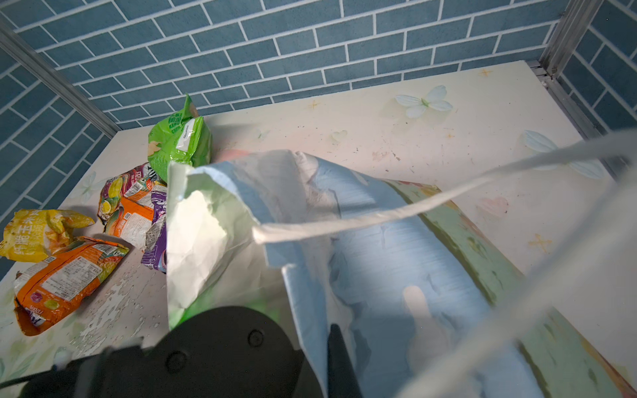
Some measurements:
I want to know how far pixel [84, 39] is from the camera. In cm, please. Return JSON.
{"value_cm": 52.5}
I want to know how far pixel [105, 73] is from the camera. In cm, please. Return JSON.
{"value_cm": 59.2}
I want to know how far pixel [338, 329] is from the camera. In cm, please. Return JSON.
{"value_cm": 9.0}
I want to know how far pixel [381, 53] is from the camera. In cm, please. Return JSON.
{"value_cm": 50.9}
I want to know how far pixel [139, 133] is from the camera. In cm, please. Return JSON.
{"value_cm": 67.4}
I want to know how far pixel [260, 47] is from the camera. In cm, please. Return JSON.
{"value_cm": 51.5}
